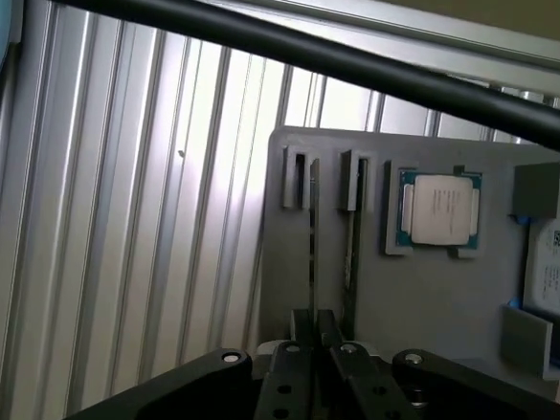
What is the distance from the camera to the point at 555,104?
25.5cm

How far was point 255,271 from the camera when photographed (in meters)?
0.236

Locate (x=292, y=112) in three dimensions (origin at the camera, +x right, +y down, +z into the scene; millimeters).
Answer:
(8, -61, 237)

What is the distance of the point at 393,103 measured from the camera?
24.2 centimetres

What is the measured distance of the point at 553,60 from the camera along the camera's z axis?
9.96 inches

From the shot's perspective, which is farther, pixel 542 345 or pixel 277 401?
pixel 542 345

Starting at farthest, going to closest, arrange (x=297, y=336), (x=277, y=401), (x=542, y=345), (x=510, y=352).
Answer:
(x=510, y=352), (x=542, y=345), (x=297, y=336), (x=277, y=401)

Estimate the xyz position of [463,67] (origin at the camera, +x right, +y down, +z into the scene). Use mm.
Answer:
(121, -94, 246)

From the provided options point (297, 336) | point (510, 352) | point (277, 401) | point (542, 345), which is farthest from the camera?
point (510, 352)

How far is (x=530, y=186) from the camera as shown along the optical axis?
0.742 feet

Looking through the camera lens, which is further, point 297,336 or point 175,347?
point 175,347

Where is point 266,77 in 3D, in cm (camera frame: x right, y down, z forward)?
(-0.8, -8.2, 23.6)

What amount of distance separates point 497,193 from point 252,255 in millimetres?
163

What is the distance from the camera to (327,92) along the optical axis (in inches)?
9.40

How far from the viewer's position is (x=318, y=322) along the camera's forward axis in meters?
0.141

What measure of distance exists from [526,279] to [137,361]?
250mm

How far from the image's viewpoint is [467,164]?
0.780ft

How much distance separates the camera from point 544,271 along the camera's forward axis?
222 millimetres

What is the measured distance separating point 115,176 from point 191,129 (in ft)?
0.178

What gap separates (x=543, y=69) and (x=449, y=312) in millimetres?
178

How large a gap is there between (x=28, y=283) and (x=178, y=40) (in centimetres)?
17.2

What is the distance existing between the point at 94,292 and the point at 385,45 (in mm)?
239
